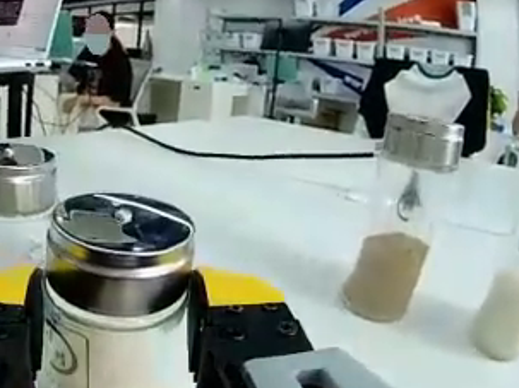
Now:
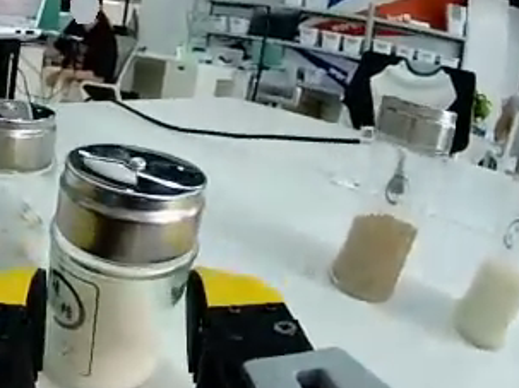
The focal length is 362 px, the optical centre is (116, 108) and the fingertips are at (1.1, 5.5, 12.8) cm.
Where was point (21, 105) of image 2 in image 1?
[23, 148]
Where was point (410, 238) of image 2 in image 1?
[422, 254]
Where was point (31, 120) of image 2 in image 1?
[32, 164]
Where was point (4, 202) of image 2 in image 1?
[10, 243]
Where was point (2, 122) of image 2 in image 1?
[2, 169]
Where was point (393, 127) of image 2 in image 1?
[399, 146]
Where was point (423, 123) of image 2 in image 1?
[429, 140]
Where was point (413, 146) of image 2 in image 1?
[421, 163]
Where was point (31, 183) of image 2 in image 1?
[35, 225]
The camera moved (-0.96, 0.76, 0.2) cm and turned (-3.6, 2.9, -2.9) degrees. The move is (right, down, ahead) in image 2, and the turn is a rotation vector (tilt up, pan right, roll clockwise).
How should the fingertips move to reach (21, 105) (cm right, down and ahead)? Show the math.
In image 1: (23, 148)
Lens distortion: small
Corrected for the turn = (23, 148) rotated by (3.6, -2.9, 2.9) degrees = (2, 120)
Parallax in x = 2 - 21 = -19 px
Pixels from centre = 2 - 116 = -114 px
Depth = (focal length · move right - pixels from centre · move ahead) / parallax = (362 · (-0.96) - (-114) · 0.2) / (-19) = (-347.52 - (-22.8)) / (-19) = -324.72 / (-19) = 17.1 cm
Right of the camera = (x - centre x) · depth / focal length = (21 - 116) · 17.1 / 362 = -4.5 cm
Down from the camera = (y - centre y) · depth / focal length = (105 - 108) · 17.1 / 362 = -0.1 cm
From the fingertips = (right, down, depth) - fingertips = (-4.5, -0.1, 17.1) - (1.1, 5.5, 12.8) = (-5.6, -5.6, 4.3) cm
If I closed now, would that point be between the fingertips? no
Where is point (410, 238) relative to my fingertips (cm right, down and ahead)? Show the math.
In image 1: (422, 254)
Lens distortion: too large to triangulate
Depth by eye ≈ 14.8 cm
Right of the camera ≈ 17.1 cm
Down from the camera ≈ 7.6 cm
From the fingertips = (right, down, depth) - fingertips = (17.1, 7.6, 14.8) - (1.1, 5.5, 12.8) = (16.0, 2.1, 2.0) cm
If I closed now, would that point be between the fingertips? no
